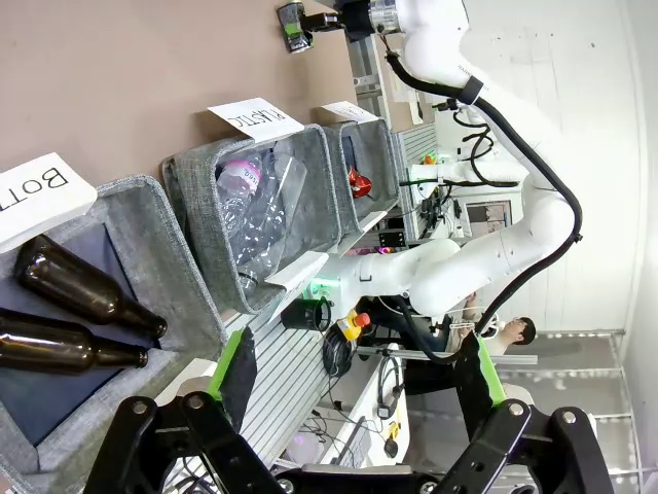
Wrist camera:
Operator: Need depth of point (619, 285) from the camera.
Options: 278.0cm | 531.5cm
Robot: 278.0cm
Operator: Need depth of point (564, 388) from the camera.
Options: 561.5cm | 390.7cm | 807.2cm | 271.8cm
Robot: 271.8cm
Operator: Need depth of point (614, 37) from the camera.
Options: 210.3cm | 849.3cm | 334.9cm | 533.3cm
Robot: 210.3cm
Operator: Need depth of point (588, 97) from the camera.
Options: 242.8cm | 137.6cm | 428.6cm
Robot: 242.8cm
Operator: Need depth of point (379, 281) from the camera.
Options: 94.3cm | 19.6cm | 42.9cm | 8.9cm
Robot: 94.3cm
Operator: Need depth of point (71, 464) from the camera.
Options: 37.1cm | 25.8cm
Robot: 25.8cm
